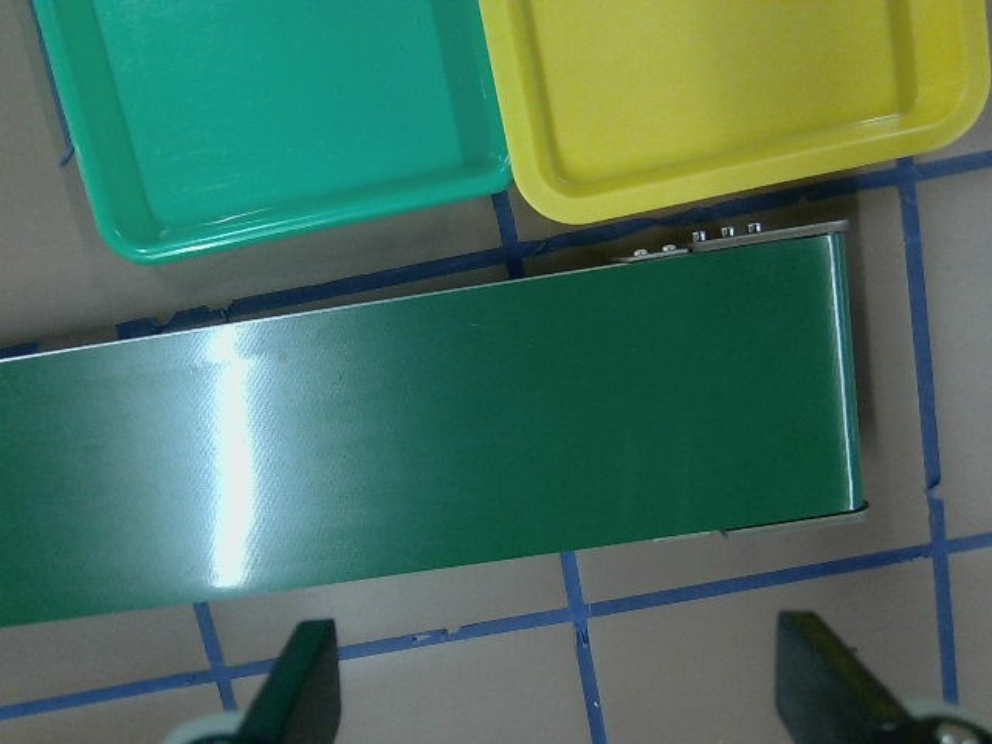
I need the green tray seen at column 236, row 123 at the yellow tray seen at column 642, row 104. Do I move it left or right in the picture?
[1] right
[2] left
1
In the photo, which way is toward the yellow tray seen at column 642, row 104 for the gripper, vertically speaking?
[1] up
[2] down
1
